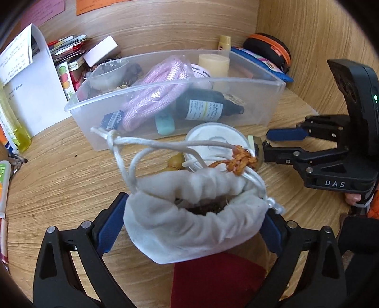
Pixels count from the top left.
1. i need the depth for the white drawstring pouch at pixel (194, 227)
About 0.067 m.
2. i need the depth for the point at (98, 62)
About 0.211 m.
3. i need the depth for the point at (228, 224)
About 0.071 m.
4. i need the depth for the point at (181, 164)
About 0.137 m.
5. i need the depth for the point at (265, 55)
About 0.286 m.
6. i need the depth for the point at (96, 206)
About 0.118 m.
